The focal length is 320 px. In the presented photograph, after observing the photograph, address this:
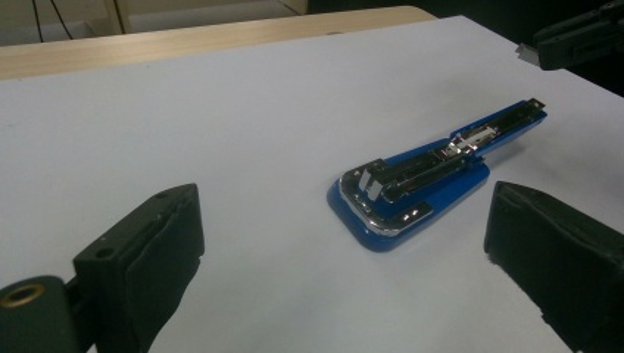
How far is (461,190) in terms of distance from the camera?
0.233 meters

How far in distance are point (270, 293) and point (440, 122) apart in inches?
9.15

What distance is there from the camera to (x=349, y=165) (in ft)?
0.806

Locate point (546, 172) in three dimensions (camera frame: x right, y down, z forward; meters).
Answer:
(0.209, -0.004, 0.283)

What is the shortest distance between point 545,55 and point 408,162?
13.8 centimetres

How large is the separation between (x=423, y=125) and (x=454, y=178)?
0.081 metres

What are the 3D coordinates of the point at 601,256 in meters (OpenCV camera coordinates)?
(0.055, 0.015, 0.060)

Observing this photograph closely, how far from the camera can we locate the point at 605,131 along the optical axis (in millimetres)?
353

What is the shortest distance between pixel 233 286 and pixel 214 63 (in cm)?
22.4

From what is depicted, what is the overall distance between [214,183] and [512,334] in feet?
0.649

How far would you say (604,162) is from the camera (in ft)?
1.016

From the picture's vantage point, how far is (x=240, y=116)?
0.859ft

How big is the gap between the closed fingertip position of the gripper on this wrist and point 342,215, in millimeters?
94

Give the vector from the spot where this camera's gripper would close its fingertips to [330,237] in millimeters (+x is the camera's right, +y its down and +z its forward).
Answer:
(2, 30, 84)

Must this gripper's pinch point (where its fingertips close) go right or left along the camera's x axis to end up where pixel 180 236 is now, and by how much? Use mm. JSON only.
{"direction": "left", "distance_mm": 42}

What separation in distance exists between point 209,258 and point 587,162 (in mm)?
352

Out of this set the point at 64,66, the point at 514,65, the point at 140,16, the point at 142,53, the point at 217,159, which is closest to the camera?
the point at 217,159

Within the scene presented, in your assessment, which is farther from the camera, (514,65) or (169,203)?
(514,65)

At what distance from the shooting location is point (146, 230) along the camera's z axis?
68mm

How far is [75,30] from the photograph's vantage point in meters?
1.148

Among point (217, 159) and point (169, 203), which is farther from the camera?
point (217, 159)

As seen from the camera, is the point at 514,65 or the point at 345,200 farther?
the point at 514,65

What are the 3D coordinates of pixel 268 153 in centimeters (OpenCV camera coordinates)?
(-3.3, -1.7, 23.9)

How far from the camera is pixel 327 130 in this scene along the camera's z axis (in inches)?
10.62

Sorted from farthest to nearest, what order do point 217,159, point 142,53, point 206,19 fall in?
point 206,19, point 142,53, point 217,159

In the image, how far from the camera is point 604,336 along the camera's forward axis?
61 mm

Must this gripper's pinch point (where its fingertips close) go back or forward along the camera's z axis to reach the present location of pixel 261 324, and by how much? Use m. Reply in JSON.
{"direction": "forward", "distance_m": 0.043}
